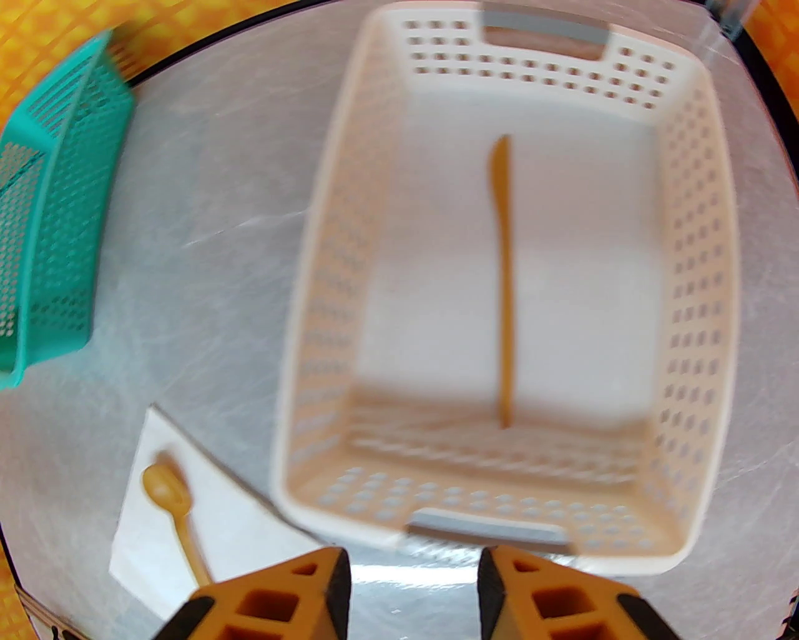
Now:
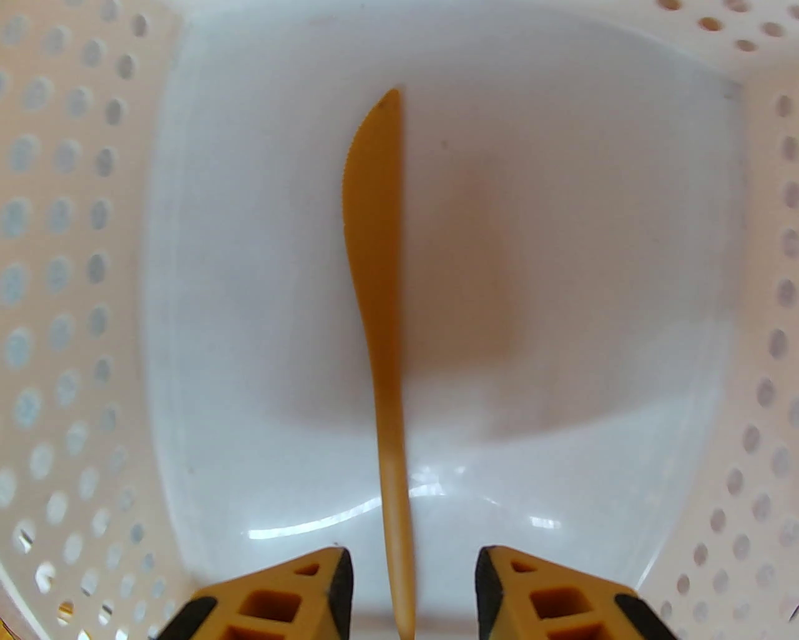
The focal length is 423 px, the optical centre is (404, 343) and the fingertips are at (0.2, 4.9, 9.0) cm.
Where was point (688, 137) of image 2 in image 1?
[627, 155]
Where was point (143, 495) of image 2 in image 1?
[353, 316]
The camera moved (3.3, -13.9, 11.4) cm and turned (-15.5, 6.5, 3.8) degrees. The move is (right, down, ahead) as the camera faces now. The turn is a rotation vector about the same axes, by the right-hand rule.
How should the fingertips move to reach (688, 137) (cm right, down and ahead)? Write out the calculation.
Same point in image 1: (627, 155)
Lens distortion: too large to triangulate
Depth by eye ≈ 9.1 cm
Right of the camera ≈ 8.5 cm
Down from the camera ≈ -6.2 cm
From the fingertips = (right, down, depth) − fingertips = (8.5, -6.2, 9.1) − (0.2, 4.9, 9.0) = (8.3, -11.1, 0.1) cm
Would closing now pinch that exact spot? no
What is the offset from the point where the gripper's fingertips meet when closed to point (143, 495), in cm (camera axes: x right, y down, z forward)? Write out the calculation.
Same point in image 1: (353, 316)
Lens distortion: too large to triangulate
Depth by eye ≈ 11.5 cm
Right of the camera ≈ -9.0 cm
Down from the camera ≈ 5.2 cm
From the fingertips = (right, down, depth) − fingertips = (-9.0, 5.2, 11.5) − (0.2, 4.9, 9.0) = (-9.2, 0.3, 2.5) cm
Would closing now pinch that exact spot? no
